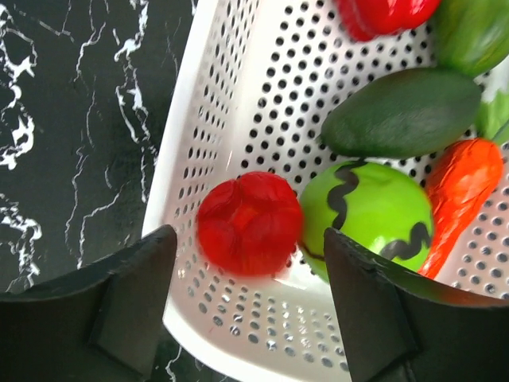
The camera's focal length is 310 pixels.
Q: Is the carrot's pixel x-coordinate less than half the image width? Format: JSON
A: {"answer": "no"}
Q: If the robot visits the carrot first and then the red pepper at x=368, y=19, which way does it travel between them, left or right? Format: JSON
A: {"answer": "left"}
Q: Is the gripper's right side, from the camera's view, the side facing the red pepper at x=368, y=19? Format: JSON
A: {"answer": "yes"}
